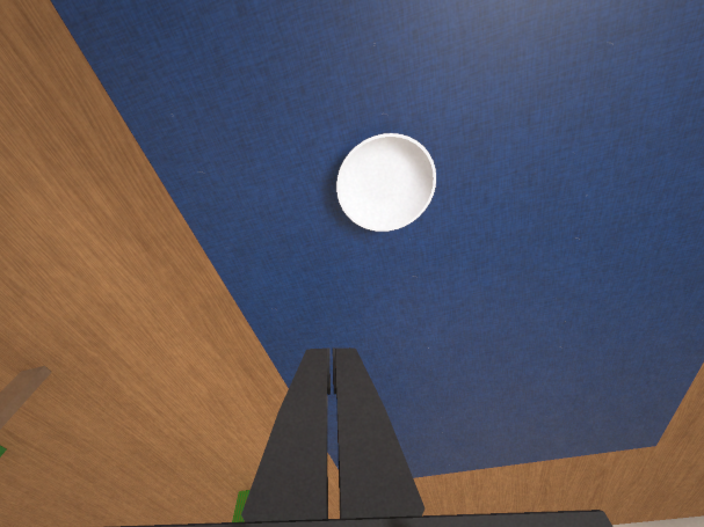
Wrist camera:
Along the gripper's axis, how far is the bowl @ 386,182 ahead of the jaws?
Roughly 295 millimetres
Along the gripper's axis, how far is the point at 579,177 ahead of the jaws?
Roughly 294 millimetres
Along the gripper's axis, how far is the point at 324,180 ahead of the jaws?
Roughly 301 millimetres
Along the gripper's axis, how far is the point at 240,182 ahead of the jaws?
Roughly 303 millimetres
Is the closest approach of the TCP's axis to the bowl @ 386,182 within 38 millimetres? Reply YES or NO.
NO
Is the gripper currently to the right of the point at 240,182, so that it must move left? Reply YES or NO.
YES
